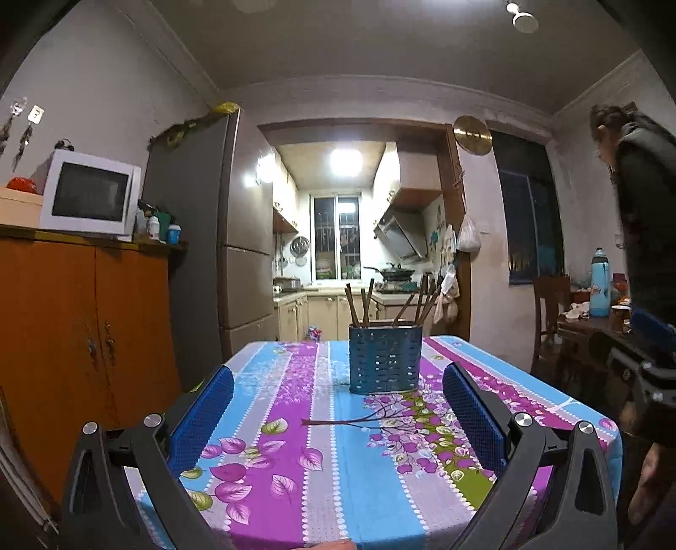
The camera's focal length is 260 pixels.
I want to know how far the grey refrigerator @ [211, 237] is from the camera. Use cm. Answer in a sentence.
Seen from the camera, the grey refrigerator @ [211, 237] lies at a depth of 101.7 cm.
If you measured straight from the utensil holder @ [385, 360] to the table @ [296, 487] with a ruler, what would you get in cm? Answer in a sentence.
Measured point to point, the utensil holder @ [385, 360] and the table @ [296, 487] are 30.5 cm apart.
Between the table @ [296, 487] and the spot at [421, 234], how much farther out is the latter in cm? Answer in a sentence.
From the viewpoint, the spot at [421, 234] is farther than the table @ [296, 487] by approximately 229.9 cm.
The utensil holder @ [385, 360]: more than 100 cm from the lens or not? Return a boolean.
False
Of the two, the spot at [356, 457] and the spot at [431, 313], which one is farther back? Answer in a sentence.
For the spot at [356, 457] versus the spot at [431, 313], the deeper object is the spot at [431, 313].
